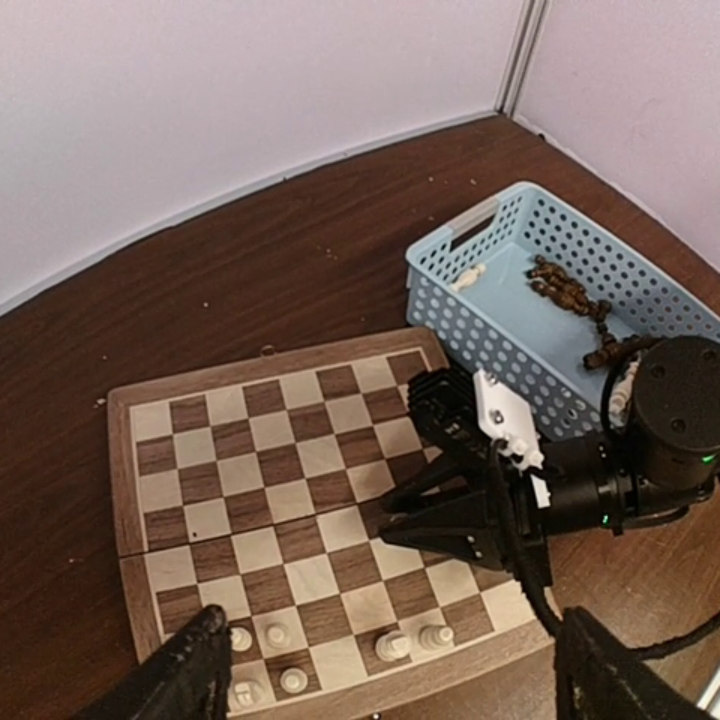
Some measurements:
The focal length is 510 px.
- How far should the end effector advance along its axis to be level with the light-blue basket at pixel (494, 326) in mm? Roughly is fine.
- approx. 305 millimeters
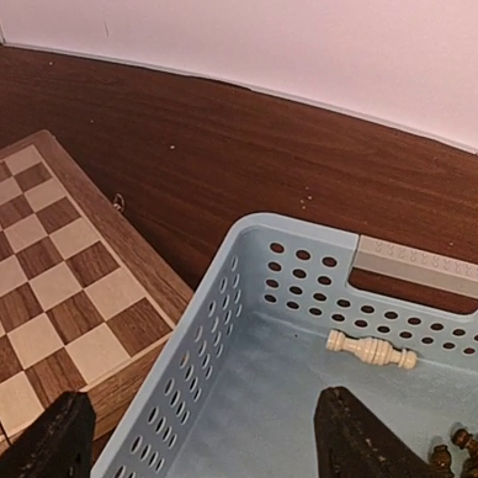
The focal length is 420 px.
- How far should the end effector advance along its axis to be level with the basket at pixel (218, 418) in mm? Roughly is fine.
- approx. 82 millimeters
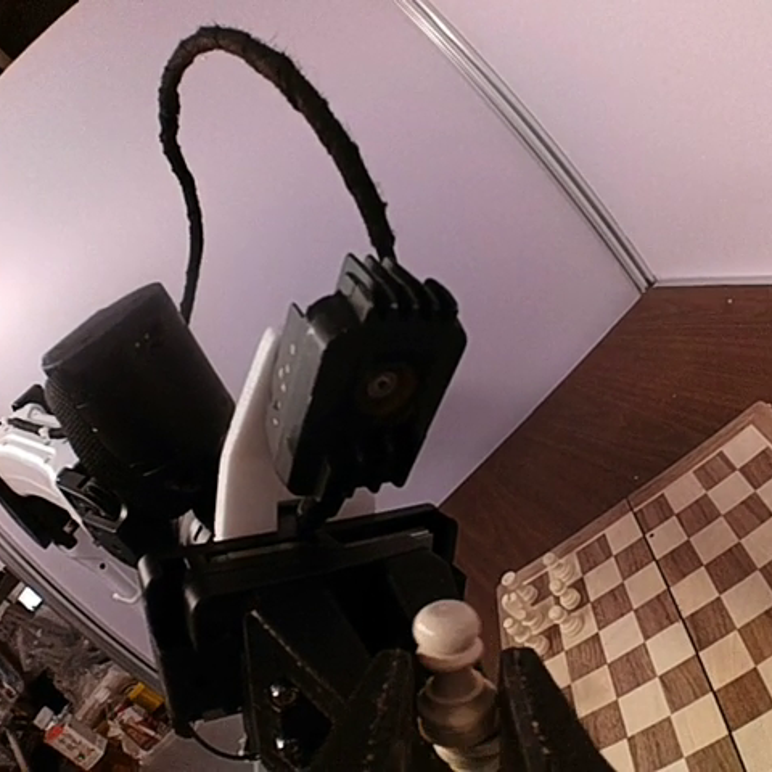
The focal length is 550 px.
- How far should the end effector advance along its axis to be level with the board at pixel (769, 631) in mm? Roughly is fine.
- approx. 113 millimeters
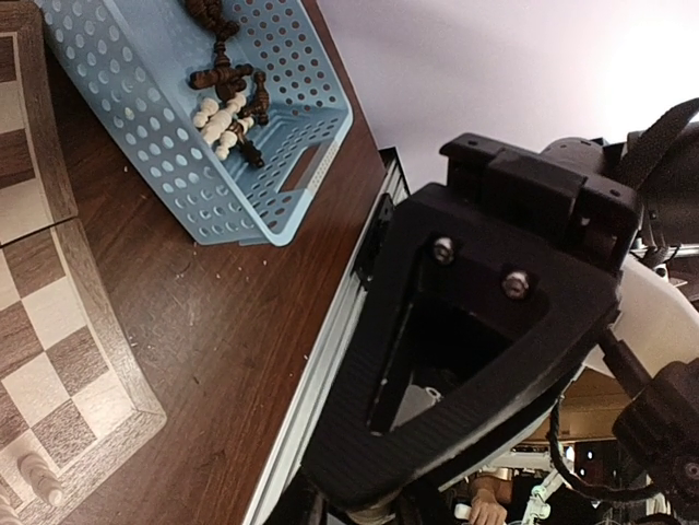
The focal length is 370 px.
- How far should the end effector advance along its axis to be level with the light-blue basket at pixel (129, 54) in mm? Roughly is fine.
- approx. 116 millimeters
